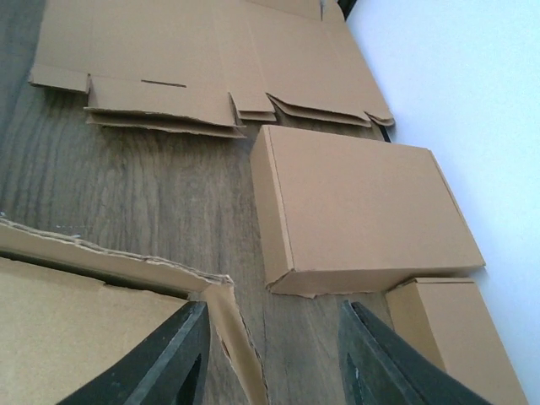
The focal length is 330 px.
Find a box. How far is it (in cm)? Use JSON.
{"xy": [201, 67], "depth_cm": 49.2}
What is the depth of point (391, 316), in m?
0.384
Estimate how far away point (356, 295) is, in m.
0.384
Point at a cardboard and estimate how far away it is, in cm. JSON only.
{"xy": [359, 214], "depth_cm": 36.7}
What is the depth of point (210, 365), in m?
0.295
